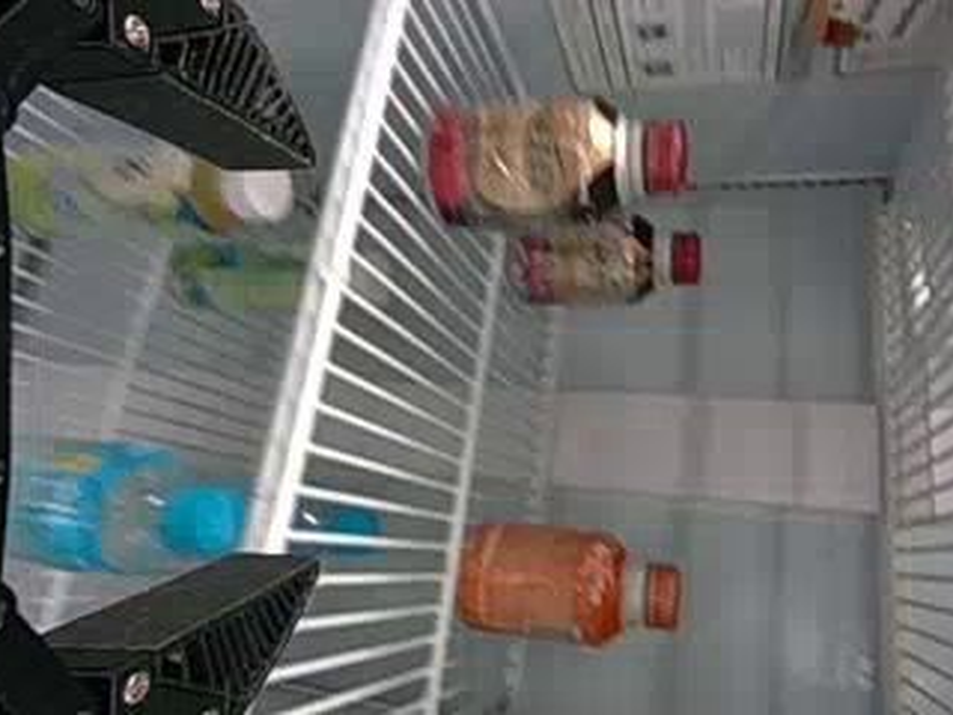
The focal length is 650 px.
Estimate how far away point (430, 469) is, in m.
0.559
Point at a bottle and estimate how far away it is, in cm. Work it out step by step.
Location: (552, 582)
Opposite edges: (460, 570), (681, 602)
Apparent size = sqrt((681 - 460)^2 + (602 - 570)^2) = 223 px
True size: about 12.8 cm
Depth = focal length * true size / apparent size = 650 * 12.8 / 223 = 37.3 cm
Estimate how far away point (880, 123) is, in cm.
47.7
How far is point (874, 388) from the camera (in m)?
0.519
